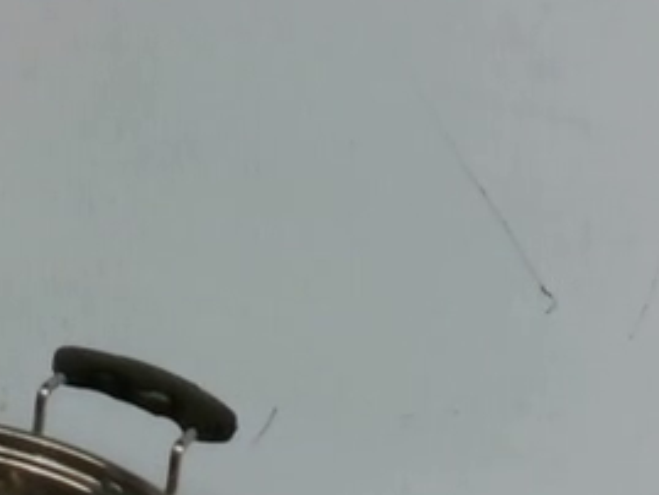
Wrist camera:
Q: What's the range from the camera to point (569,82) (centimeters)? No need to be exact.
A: Point (569,82) sits 56cm from the camera.
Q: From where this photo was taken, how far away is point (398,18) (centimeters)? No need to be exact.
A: From the viewpoint of this photo, point (398,18) is 58cm away.
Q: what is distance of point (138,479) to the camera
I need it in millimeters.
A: Point (138,479) has a depth from the camera of 522mm.
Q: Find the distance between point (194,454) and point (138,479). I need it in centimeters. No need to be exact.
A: Point (194,454) and point (138,479) are 15cm apart.
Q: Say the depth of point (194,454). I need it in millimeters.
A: The estimated depth of point (194,454) from the camera is 676mm.
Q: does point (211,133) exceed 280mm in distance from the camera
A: yes
